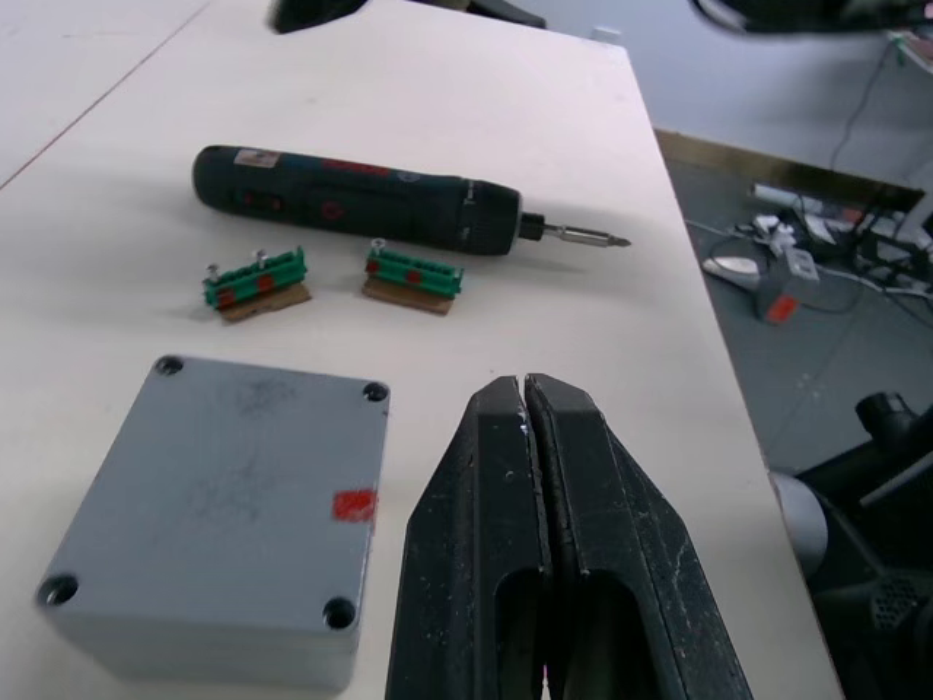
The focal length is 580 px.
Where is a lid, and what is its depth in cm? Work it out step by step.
Pixel: (232, 498)
Opposite edges: (94, 483), (370, 519)
Size in pixels = sqrt((370 - 94)^2 + (519 - 483)^2) = 278 px
True size ≈ 6.8 cm
Depth = focal length * true size / size in pixels = 580 * 6.8 / 278 = 14.2 cm
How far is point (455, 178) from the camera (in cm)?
29.7
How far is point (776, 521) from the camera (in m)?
0.24
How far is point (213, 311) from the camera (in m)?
0.26
